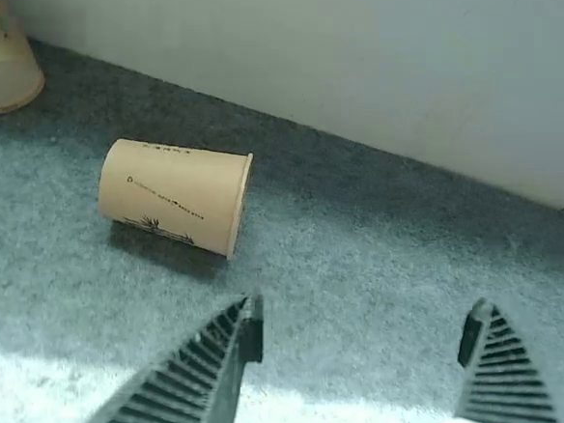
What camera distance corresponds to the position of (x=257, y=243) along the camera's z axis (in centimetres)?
33.7

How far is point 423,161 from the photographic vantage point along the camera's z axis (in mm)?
444

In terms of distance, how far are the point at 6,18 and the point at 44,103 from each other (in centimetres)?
6.3

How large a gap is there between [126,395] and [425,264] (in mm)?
329

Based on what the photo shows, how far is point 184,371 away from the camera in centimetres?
9.3

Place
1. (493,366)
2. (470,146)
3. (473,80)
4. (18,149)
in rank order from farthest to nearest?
1. (470,146)
2. (473,80)
3. (18,149)
4. (493,366)

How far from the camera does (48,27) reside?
1.195ft

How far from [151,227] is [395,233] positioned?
0.21m

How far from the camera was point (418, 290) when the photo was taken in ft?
1.17

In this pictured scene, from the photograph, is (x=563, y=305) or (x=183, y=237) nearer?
(x=183, y=237)

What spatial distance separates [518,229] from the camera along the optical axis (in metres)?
0.43

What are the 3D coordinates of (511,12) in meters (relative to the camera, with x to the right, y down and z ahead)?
(0.166, -0.145, 0.313)

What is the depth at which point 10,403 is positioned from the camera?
235mm

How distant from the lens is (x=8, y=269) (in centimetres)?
27.1

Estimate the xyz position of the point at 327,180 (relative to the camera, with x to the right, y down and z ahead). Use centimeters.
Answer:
(4.2, -2.9, 39.5)

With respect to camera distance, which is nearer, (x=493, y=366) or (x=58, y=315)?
(x=493, y=366)

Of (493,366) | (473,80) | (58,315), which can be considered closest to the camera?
(493,366)

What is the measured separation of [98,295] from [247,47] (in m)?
0.22

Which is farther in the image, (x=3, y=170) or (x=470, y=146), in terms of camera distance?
(x=470, y=146)

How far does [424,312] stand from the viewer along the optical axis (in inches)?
13.68

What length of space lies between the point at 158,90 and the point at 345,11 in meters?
0.17

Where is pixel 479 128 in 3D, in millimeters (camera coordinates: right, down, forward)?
(184, -77, 403)

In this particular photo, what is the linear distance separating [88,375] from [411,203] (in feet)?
0.98
